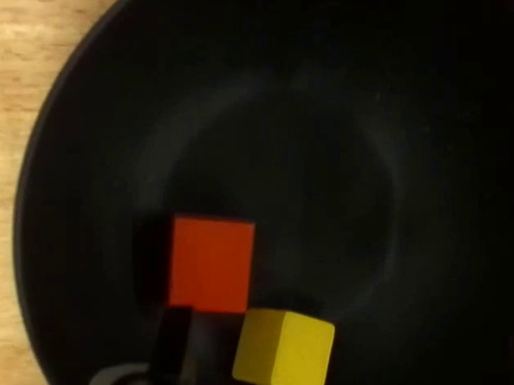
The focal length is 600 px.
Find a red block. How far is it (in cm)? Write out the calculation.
Location: (213, 265)
Edges: (206, 312), (214, 219)
Apparent size = √((214 − 206)² + (312 − 219)²) = 93 px
Physical size ≈ 3.2 cm
Depth = focal length × physical size ÷ apparent size = 600 × 3.2 ÷ 93 = 20.6 cm
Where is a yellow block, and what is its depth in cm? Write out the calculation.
Location: (285, 354)
Edges: (239, 341), (329, 361)
Apparent size = √((329 − 239)² + (361 − 341)²) = 92 px
Physical size ≈ 3.4 cm
Depth = focal length × physical size ÷ apparent size = 600 × 3.4 ÷ 92 = 22.2 cm
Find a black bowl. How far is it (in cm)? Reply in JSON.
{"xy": [298, 171], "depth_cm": 22.0}
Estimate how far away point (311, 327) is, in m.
0.213
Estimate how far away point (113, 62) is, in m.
0.156
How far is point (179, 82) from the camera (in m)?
0.192
